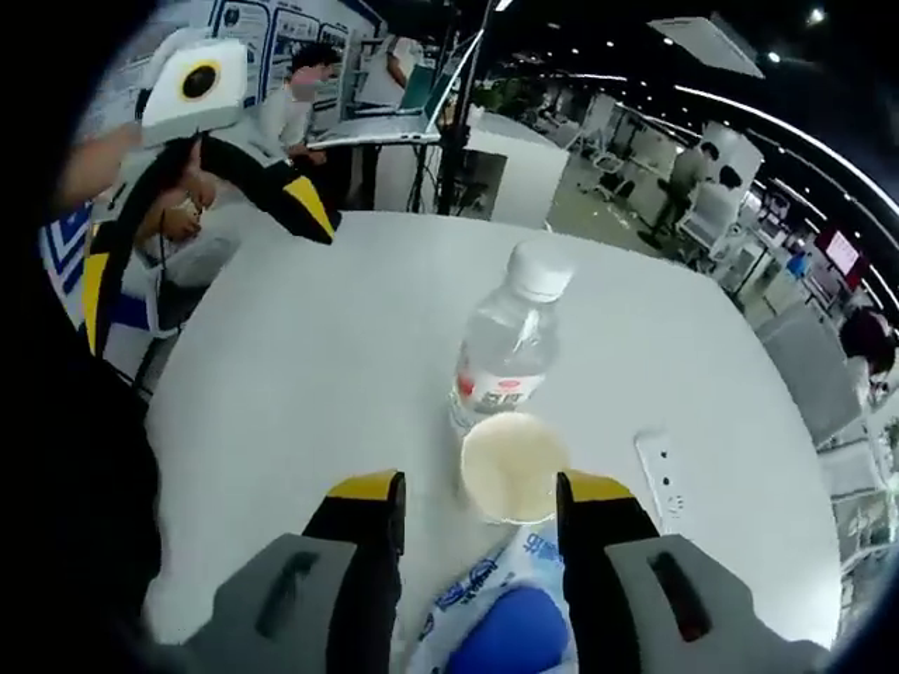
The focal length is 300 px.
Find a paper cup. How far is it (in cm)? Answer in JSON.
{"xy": [513, 457], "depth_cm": 18.2}
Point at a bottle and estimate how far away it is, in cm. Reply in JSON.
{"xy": [510, 344], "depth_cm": 17.6}
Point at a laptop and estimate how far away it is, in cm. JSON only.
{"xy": [395, 129], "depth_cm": 51.0}
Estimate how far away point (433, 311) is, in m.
0.369
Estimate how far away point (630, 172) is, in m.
3.389
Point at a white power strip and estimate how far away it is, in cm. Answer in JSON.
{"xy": [653, 445], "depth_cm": 29.2}
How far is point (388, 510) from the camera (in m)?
0.080
